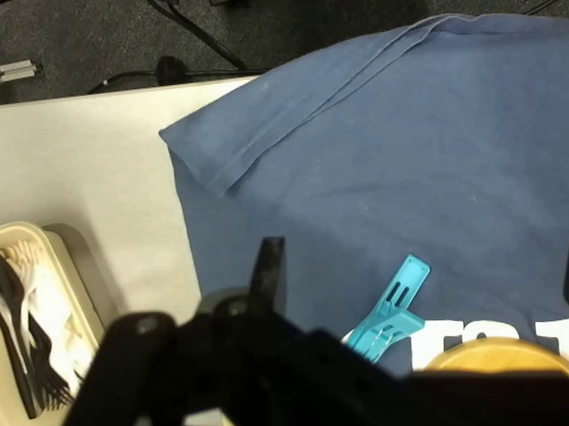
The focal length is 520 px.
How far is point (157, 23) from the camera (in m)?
1.189
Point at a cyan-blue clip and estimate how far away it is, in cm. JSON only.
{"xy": [389, 323], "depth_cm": 44.0}
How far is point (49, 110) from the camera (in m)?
0.477
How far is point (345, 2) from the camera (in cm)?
113.5
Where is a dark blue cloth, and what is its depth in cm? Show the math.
Pixel: (465, 139)
Endpoints: (448, 15), (452, 320)
Size in pixels = √((452 − 448)² + (320 − 15)²) = 305 px
Actual size ≈ 25.7 cm
Depth = focal length × actual size ÷ size in pixels = 520 × 25.7 ÷ 305 = 43.8 cm
